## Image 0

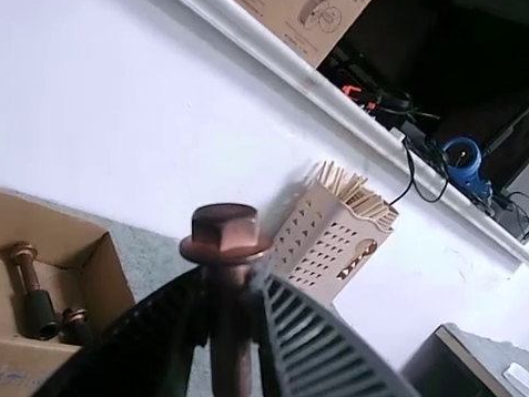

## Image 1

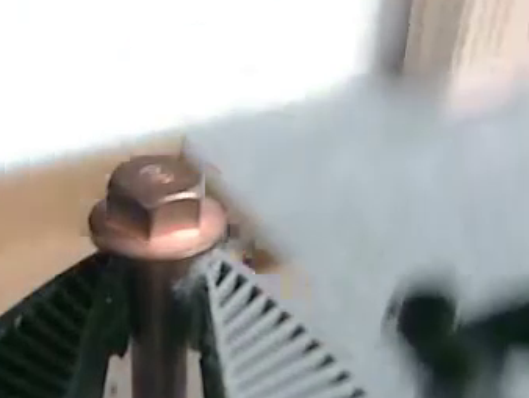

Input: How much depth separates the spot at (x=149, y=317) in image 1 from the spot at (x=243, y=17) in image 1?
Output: Something like 20 in.
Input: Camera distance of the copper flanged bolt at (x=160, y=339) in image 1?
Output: About 5 in from the camera.
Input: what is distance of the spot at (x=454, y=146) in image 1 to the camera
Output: It's about 24 in away.
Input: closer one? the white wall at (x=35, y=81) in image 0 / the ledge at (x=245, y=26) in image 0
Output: The nearer one is the white wall.
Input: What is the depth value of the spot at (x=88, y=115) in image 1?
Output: About 23 in.
